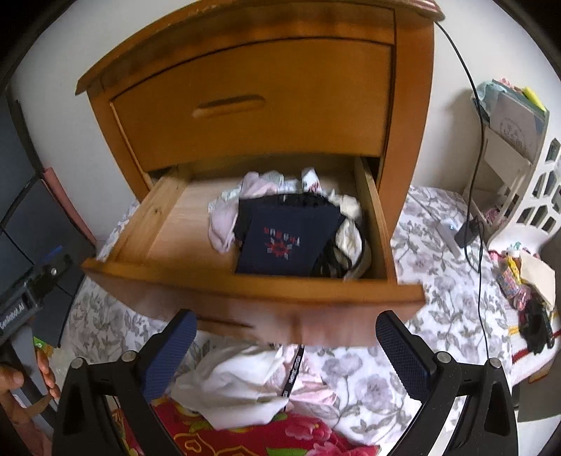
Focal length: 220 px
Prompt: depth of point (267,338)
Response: approx. 23.7 centimeters

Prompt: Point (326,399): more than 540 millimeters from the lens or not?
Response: no

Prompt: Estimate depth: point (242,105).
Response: approx. 21.0 centimeters

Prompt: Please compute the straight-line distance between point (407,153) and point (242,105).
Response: approx. 20.7 centimeters

